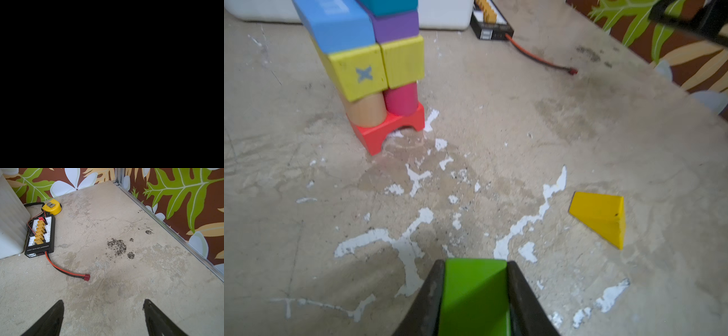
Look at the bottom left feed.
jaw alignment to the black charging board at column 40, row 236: left by 6.8 inches, then up by 0.2 inches
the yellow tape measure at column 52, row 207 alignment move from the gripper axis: left by 6.8 inches, then up by 2.7 inches
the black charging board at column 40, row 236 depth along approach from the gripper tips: 7.5 inches
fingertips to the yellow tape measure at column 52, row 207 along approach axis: 11.7 inches
